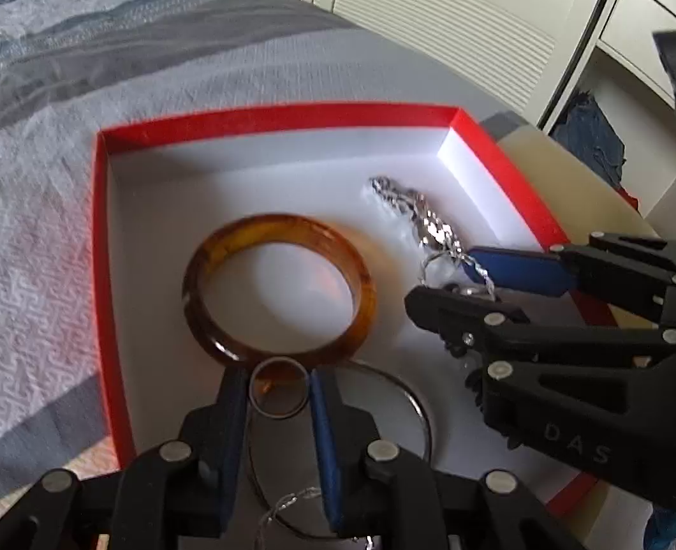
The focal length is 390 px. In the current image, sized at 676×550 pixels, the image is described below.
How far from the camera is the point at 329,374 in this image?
111 millimetres

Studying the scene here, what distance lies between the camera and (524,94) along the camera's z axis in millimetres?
849

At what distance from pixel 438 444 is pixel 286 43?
32.9 cm

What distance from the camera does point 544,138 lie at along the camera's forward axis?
13.41 inches

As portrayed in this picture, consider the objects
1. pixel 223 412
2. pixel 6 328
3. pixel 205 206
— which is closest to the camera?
pixel 223 412

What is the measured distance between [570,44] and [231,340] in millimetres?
996

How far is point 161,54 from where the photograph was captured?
0.842ft

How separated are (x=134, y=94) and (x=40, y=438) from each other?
0.696ft

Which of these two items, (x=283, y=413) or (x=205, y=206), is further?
(x=205, y=206)

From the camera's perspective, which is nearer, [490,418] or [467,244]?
[490,418]

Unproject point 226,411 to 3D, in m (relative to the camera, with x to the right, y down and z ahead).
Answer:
(-0.025, 0.032, 0.085)

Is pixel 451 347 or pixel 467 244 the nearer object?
pixel 451 347

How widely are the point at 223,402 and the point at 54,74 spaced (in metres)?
0.296

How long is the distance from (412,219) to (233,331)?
11.0 centimetres

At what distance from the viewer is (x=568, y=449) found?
3.02 inches

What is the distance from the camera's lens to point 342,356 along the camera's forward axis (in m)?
0.138

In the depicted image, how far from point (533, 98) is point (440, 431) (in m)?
0.977

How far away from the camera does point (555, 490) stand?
0.137 metres

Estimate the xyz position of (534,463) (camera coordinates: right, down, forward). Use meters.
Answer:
(0.090, 0.082, 0.144)

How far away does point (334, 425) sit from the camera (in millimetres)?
86

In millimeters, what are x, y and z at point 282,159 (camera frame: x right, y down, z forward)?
(-28, -61, 198)

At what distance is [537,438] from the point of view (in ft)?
0.277

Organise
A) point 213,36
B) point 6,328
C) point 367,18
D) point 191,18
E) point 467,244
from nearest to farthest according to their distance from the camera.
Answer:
point 6,328
point 467,244
point 213,36
point 191,18
point 367,18
